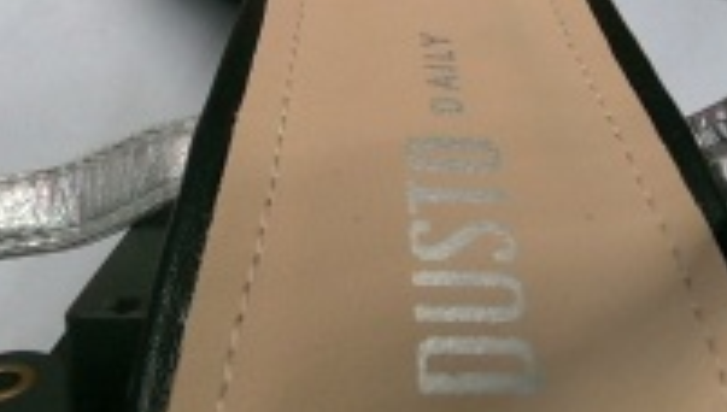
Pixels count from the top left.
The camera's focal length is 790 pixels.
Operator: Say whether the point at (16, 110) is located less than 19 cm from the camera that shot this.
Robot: Yes.
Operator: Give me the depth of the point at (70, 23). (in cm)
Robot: 15.6 cm or so.
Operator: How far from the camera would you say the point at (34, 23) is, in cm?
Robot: 15.6 cm, roughly.
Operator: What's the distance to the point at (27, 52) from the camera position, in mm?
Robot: About 152 mm from the camera.
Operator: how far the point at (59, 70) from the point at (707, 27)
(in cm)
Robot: Close to 13.0 cm.
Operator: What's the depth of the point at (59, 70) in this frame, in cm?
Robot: Around 15.0 cm.
